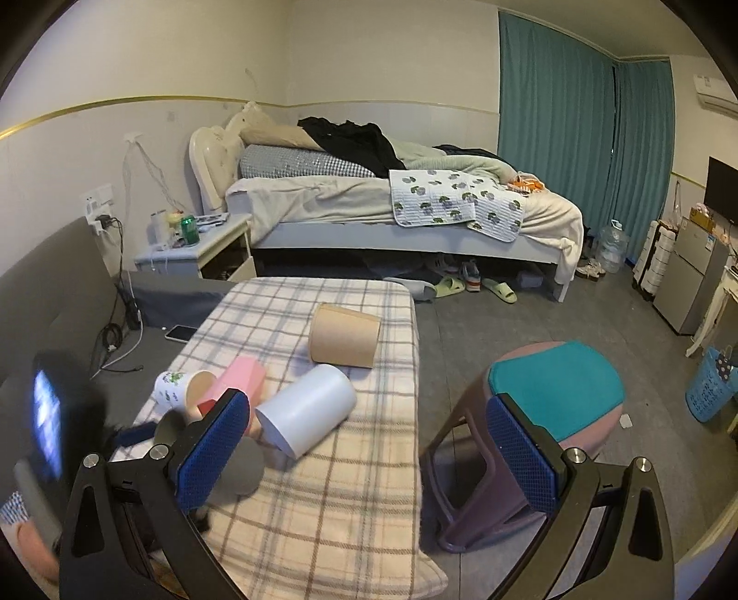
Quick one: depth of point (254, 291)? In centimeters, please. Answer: ~58cm.
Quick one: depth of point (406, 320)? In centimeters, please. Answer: ~50cm.
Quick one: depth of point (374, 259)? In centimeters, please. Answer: ~177cm.
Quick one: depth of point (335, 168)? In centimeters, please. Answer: ~135cm.
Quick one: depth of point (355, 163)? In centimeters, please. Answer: ~135cm.
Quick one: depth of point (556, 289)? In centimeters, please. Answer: ~147cm.
